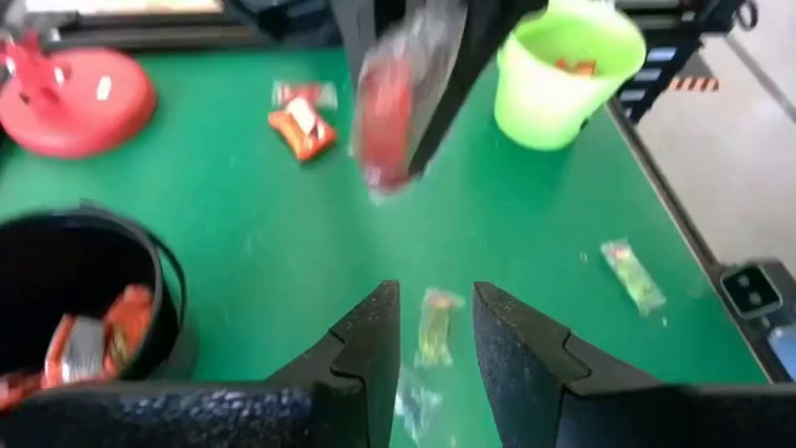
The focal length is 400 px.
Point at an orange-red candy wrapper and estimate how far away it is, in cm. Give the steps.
Position in the image: (307, 132)
Endpoints: (286, 140), (318, 115)
Span in the image = √((318 - 286)² + (140 - 115)²) = 41 px
True span ≈ 4.7 cm
Distance from the camera = focal length × true span / span in the image = 400 × 4.7 / 41 = 45.9 cm
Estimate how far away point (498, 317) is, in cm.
8.4
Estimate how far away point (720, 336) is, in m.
0.38
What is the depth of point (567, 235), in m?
0.42
